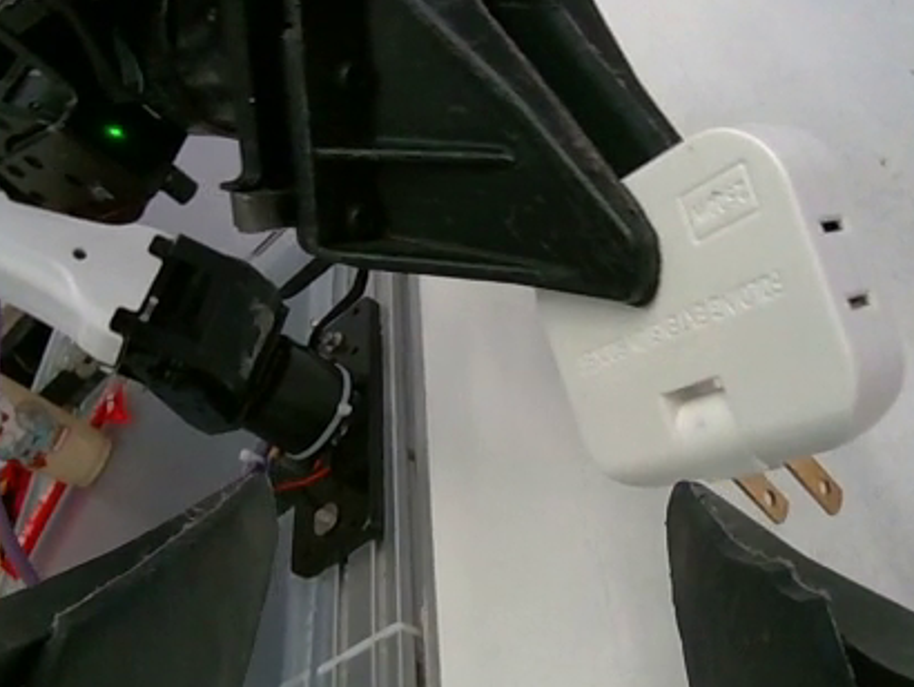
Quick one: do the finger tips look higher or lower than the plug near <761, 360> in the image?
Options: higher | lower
lower
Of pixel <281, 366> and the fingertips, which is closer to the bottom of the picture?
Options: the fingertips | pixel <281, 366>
the fingertips
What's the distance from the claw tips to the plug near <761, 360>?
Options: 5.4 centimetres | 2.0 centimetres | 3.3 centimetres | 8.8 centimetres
5.4 centimetres
